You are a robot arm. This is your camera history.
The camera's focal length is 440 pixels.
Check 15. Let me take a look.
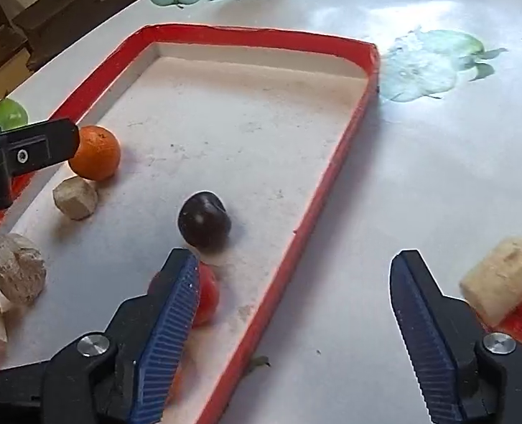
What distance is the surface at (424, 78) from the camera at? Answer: 26.6 centimetres
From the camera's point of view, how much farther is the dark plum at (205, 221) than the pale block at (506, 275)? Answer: 6.0 centimetres
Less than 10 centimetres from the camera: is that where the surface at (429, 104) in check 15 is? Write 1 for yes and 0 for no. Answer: 0
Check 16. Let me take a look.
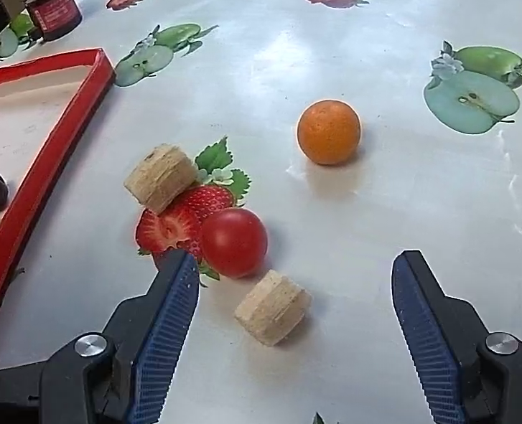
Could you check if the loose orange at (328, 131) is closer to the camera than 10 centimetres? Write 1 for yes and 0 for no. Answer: 0
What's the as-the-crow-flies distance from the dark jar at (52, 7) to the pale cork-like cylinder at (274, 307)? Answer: 44.1 centimetres
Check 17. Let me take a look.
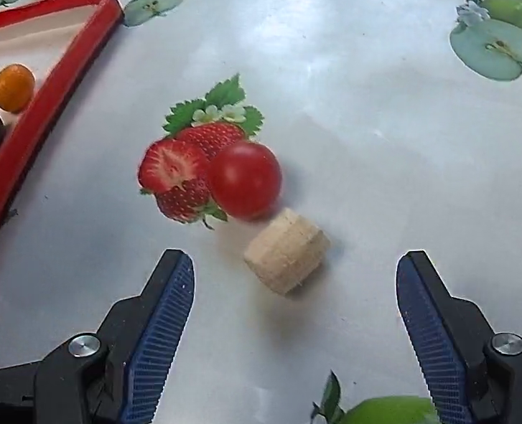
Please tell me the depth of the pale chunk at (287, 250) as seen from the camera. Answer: 15.7 centimetres
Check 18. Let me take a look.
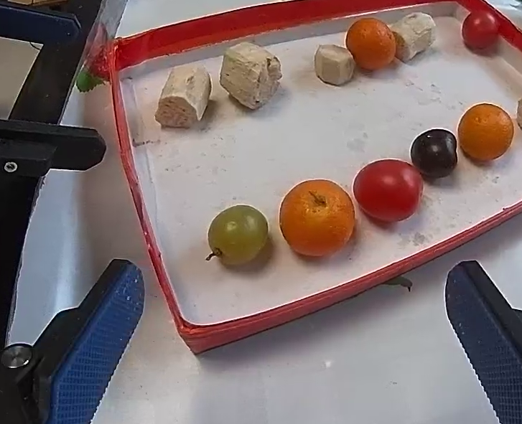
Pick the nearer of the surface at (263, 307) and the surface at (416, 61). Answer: the surface at (263, 307)
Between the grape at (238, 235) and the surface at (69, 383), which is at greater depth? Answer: the grape at (238, 235)
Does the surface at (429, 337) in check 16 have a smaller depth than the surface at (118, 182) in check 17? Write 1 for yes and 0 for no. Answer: 1
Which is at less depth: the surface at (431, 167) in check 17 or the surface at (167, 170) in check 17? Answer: the surface at (431, 167) in check 17
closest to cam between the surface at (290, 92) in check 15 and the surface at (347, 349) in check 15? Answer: the surface at (347, 349) in check 15
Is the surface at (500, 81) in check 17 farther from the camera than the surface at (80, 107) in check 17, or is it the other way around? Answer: the surface at (80, 107) in check 17
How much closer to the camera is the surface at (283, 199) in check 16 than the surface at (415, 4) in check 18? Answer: 9.2 centimetres
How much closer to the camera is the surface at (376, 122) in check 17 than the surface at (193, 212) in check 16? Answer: 3.8 centimetres
